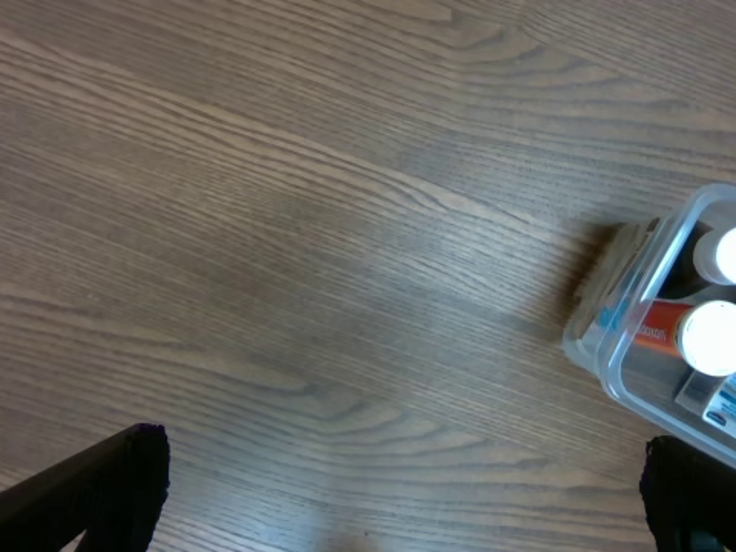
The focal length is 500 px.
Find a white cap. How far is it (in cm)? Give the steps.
Location: (716, 328)
Endpoints: (716, 301), (716, 374)
Size in the image = 374 - 301 = 73 px
Real size ~ 3.3 cm
Depth = focal length * real size / size in the image = 500 * 3.3 / 73 = 22.6 cm
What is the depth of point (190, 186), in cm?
34.4
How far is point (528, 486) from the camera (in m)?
0.363
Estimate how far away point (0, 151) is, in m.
0.336
